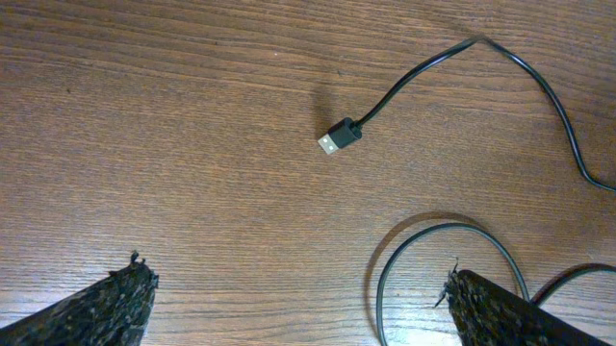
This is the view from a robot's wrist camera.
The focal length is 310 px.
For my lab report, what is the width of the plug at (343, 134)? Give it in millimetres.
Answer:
15 mm.
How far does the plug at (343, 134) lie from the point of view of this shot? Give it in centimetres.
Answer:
18.5 cm.
